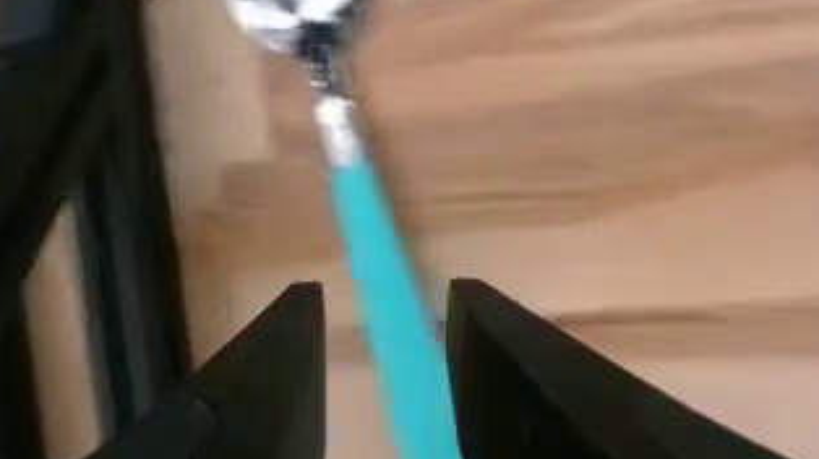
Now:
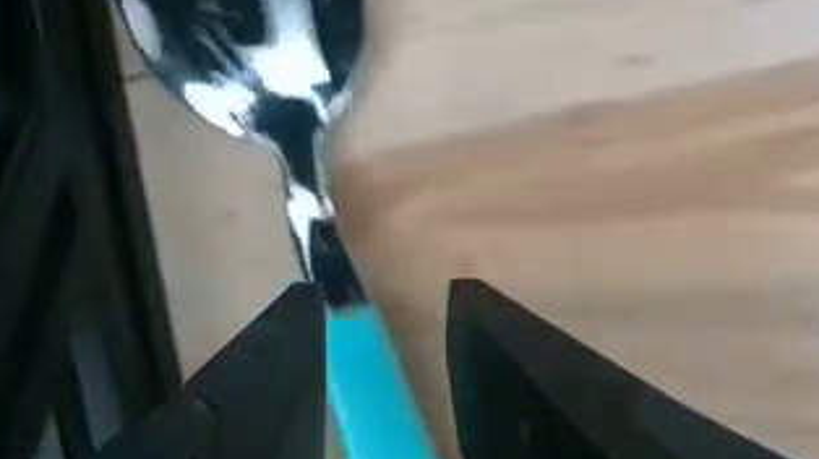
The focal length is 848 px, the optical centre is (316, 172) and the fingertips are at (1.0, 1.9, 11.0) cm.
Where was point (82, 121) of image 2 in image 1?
[120, 18]
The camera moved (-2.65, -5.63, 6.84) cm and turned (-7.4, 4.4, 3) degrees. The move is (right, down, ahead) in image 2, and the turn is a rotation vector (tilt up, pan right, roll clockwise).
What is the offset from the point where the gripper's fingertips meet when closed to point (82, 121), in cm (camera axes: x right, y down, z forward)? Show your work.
In image 1: (120, 18)
Lens distortion: small
Without the rotation = (120, 18) rotated by (7.4, -4.4, -3) degrees = (31, -90)
Disparity in y = -90 - 121 = -211 px
Pixels from centre = -90 - 172 = -262 px
Depth = (focal length · move down - pixels from centre · move ahead) / disparity = (848 · (-5.63) - (-262) · 6.84) / (-211) = (-4774.24 - (-1792.08)) / (-211) = -2982.16 / (-211) = 14.1 cm
Right of the camera = (x - centre x) · depth / focal length = (82 - 316) · 14.1 / 848 = -3.9 cm
Down from the camera = (y - centre y) · depth / focal length = (121 - 172) · 14.1 / 848 = -0.8 cm
Offset = (right, down, depth) - fingertips = (-3.9, -0.8, 14.1) - (1.0, 1.9, 11.0) = (-4.9, -2.7, 3.1) cm
Would closing now pinch that exact spot? no
